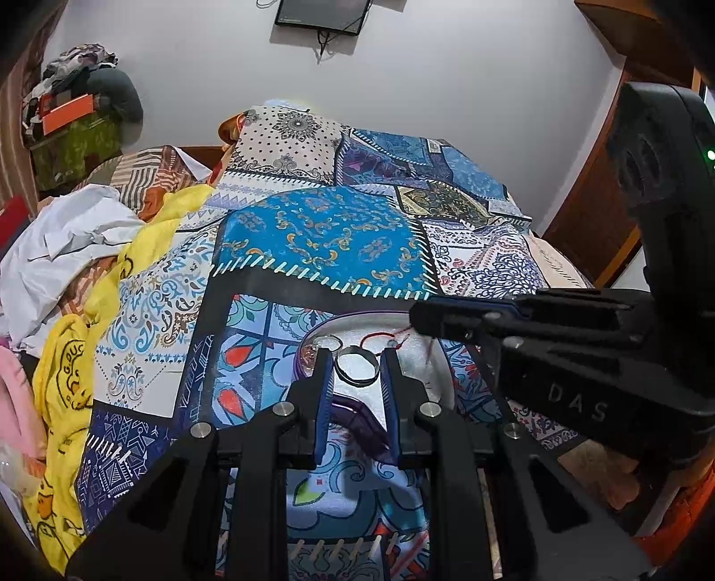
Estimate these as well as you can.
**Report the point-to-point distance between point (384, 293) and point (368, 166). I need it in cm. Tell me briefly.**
Roughly 45.8 centimetres.

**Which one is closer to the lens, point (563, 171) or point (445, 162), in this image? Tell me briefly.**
Point (445, 162) is nearer the lens.

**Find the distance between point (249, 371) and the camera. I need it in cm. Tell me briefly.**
It's roughly 16.1 centimetres from the lens.

